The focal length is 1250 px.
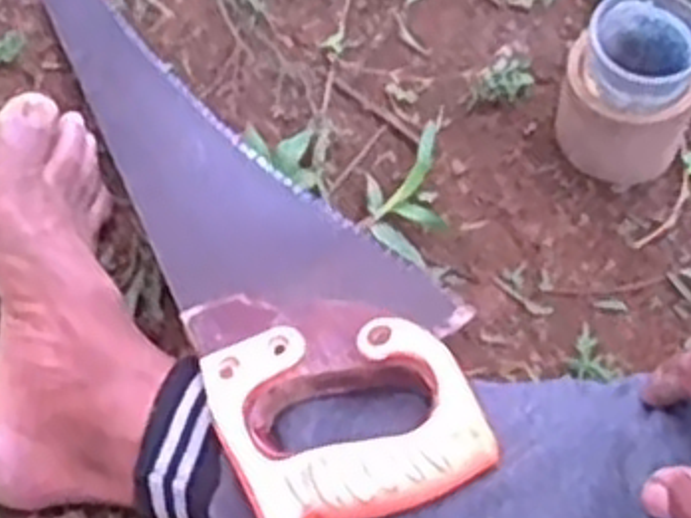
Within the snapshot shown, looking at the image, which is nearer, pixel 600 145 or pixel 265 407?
pixel 265 407

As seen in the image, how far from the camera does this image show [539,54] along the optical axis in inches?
32.33

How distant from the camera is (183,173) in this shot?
27.23 inches

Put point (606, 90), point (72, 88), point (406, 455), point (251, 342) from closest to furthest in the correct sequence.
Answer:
point (406, 455) < point (251, 342) < point (606, 90) < point (72, 88)

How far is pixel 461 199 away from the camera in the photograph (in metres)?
0.78

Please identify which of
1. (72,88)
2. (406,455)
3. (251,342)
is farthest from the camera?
(72,88)

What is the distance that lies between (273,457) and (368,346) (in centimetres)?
6.8

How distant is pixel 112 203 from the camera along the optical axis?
29.49 inches

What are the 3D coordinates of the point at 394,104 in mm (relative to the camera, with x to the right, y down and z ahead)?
(31, -99, 797)

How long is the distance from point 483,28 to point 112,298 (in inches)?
12.72

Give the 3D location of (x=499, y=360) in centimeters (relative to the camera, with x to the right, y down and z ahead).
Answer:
(9.0, 5.9, 72.8)

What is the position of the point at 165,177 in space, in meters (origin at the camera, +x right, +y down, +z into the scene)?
(-0.100, -0.045, 0.695)

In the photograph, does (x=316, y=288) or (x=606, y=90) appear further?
(x=606, y=90)

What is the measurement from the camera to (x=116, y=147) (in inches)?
28.67

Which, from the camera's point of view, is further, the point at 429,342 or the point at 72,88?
the point at 72,88

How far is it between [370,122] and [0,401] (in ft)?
0.95

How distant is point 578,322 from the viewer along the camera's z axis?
2.421ft

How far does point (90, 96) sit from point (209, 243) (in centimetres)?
15.3

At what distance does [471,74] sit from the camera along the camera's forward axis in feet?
2.57

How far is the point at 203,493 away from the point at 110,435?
0.188ft

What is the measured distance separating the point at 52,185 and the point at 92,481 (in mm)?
166

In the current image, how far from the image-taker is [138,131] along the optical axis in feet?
2.37

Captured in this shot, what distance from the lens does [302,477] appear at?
0.56m
